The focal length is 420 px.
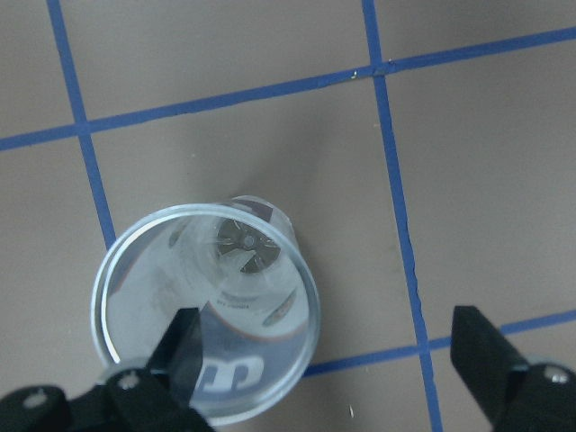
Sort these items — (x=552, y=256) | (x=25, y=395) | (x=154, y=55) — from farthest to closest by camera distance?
(x=552, y=256), (x=154, y=55), (x=25, y=395)

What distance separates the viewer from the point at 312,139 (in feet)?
1.12

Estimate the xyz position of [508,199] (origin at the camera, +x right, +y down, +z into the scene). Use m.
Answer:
(0.179, -0.013, 0.355)

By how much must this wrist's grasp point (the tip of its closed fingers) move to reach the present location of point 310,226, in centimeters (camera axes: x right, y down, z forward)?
(0.1, -2.9, 19.0)

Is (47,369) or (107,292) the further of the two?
(47,369)

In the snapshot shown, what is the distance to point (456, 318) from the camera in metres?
0.14

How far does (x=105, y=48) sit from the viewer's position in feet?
1.08

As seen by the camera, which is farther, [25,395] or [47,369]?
[47,369]

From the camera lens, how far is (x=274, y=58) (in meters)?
0.34

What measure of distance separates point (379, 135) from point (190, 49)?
0.544ft

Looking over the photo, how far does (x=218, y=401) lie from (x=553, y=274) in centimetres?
32.8

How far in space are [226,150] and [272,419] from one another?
9.14 inches

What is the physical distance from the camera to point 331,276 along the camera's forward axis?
35.3 centimetres

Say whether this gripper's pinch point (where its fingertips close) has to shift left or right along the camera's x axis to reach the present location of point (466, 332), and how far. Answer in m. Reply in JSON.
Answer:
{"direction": "right", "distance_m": 0.042}

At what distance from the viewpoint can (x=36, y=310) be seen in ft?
1.13

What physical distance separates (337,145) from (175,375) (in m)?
0.26

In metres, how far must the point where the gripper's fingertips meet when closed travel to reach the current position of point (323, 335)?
0.21

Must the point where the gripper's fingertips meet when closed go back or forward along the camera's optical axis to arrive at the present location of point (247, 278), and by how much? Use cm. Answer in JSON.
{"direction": "forward", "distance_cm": 18.5}

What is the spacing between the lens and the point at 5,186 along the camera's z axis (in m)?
0.34

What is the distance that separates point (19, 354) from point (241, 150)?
0.25 m

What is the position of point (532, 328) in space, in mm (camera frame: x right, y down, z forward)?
(206, 100, 366)

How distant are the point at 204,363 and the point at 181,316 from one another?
0.05 m

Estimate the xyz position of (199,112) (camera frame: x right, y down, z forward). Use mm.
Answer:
(-77, -81, 337)

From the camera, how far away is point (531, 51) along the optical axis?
0.34 metres

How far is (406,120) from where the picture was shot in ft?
1.13

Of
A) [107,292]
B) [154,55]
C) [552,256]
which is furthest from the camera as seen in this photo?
[552,256]

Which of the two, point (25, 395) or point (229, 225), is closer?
point (25, 395)
